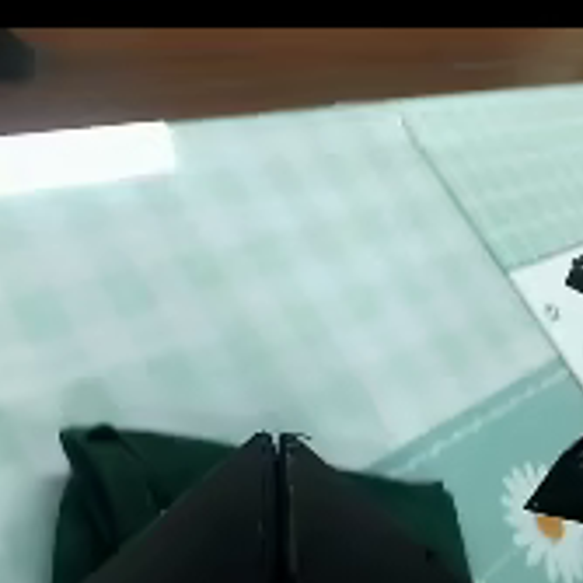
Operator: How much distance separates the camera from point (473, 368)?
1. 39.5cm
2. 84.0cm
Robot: 2.
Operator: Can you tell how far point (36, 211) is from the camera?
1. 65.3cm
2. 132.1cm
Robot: 1.
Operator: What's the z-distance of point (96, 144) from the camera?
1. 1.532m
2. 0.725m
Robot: 2.
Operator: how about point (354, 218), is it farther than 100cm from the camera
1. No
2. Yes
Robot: 1.
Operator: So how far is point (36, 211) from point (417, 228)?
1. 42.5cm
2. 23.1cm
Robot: 1.
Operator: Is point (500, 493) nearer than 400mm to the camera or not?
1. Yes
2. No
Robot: 2.
